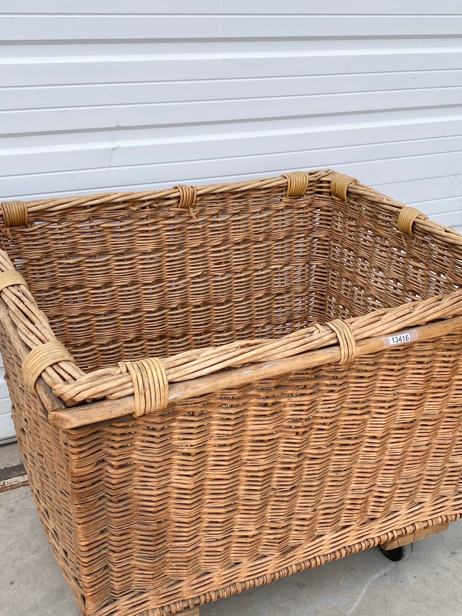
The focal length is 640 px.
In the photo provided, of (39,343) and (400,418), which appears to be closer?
(39,343)

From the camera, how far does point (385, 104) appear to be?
2.23 m

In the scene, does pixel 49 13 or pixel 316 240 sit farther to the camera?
pixel 316 240

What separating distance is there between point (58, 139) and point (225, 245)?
569 mm

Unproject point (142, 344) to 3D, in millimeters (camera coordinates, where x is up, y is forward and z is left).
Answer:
(-115, 1993, 273)

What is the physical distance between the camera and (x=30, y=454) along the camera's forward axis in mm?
1473

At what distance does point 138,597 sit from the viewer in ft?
4.16

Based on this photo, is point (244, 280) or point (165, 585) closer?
point (165, 585)

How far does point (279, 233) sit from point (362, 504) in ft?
3.07

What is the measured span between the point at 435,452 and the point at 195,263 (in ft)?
2.96

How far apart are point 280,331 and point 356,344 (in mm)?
1093

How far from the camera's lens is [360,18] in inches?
80.9

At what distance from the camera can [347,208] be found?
6.58 feet

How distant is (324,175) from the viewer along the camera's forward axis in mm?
2054

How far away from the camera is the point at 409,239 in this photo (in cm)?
176

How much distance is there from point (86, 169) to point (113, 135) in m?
0.13

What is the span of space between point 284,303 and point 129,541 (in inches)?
45.7

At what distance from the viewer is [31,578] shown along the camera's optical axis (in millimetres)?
1640

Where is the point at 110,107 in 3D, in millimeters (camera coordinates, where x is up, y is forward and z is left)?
(570, 1846, 340)

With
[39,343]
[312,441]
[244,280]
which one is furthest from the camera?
[244,280]

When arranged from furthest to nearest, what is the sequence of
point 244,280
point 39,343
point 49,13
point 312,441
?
point 244,280, point 49,13, point 312,441, point 39,343

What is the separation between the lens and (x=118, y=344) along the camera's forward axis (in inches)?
77.0

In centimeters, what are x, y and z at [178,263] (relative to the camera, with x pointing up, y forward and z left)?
(13, 194, 16)
